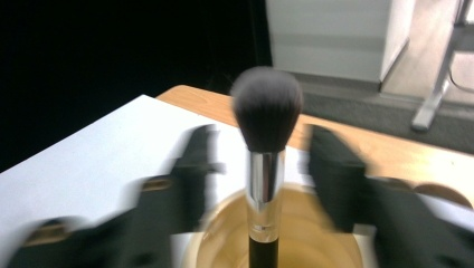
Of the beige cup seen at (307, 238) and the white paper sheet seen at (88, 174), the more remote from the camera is the white paper sheet.
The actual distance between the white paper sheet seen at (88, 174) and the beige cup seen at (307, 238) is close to 329mm.
